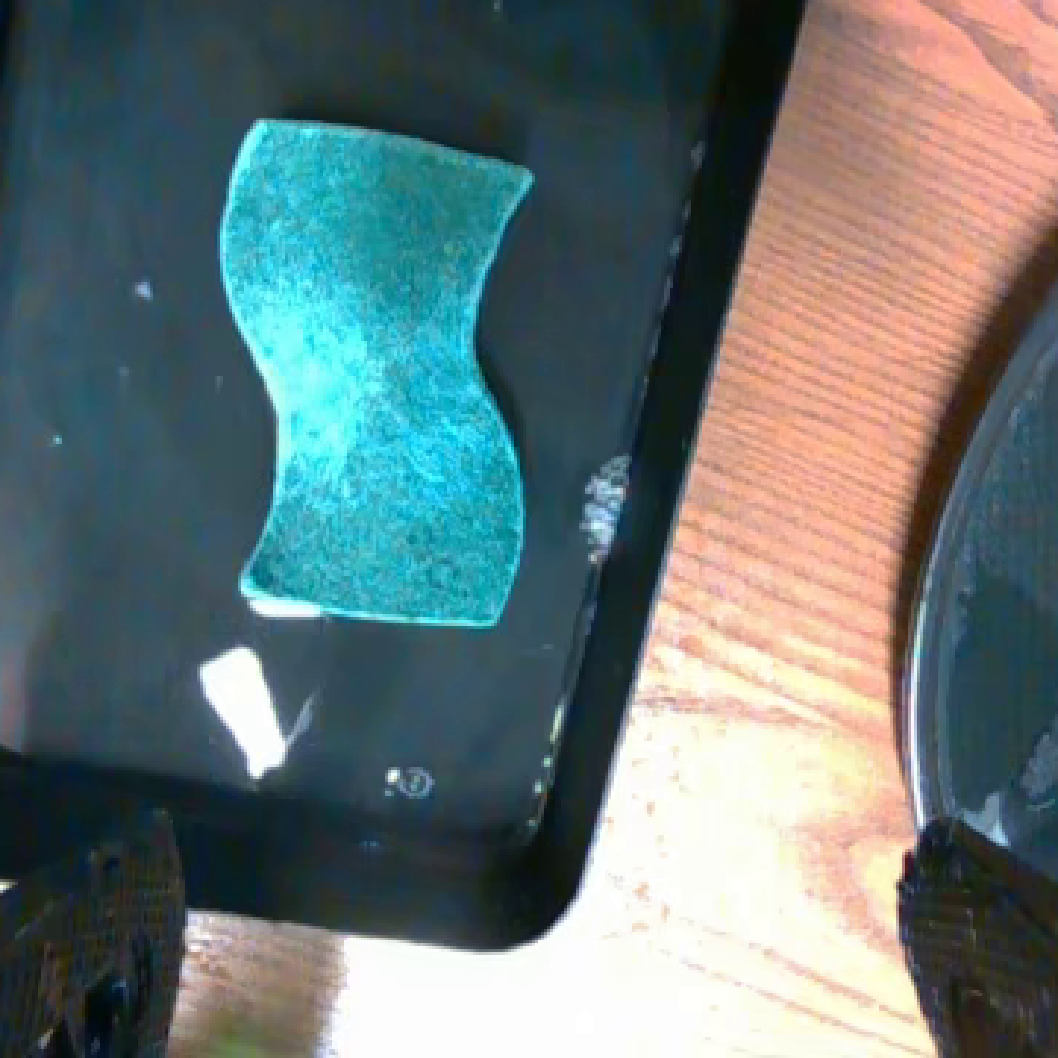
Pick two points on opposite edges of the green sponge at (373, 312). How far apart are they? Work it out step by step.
True size ≈ 11.4 cm
Opposite edges: (366, 620), (378, 132)
Size in the image = √((378 − 366)² + (620 − 132)²) = 488 px
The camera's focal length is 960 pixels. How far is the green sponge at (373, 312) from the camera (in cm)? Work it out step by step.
Depth = focal length × true size / size in the image = 960 × 11.4 / 488 = 22.4 cm
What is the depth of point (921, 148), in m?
0.261
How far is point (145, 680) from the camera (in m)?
0.259
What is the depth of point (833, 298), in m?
0.266
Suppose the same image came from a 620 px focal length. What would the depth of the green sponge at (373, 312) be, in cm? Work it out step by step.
Depth = focal length × true size / size in the image = 620 × 11.4 / 488 = 14.5 cm
